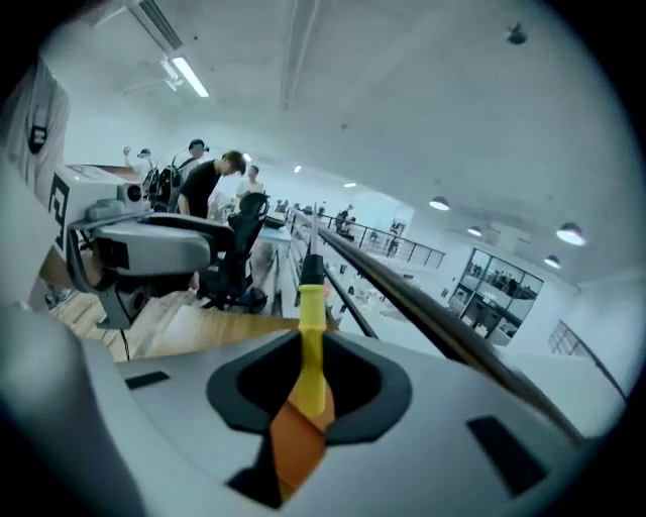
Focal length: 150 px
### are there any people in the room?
yes, there are several people in the background.

### Range to the long black railing at x=444, y=313 in meters?
0.25 m.

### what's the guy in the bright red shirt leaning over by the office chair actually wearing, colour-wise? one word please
black

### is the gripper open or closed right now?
closed around an object

